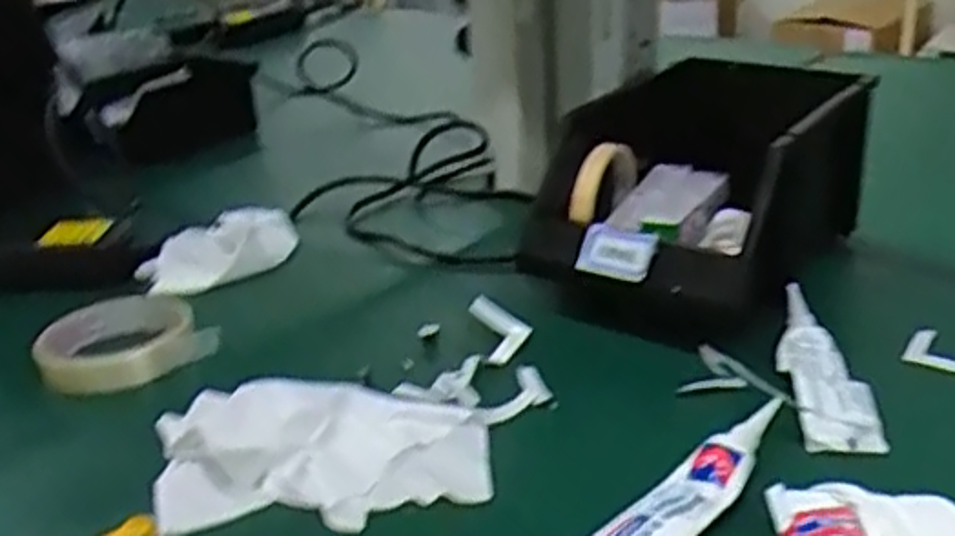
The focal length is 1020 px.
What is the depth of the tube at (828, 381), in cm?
59.4
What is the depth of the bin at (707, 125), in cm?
72.2
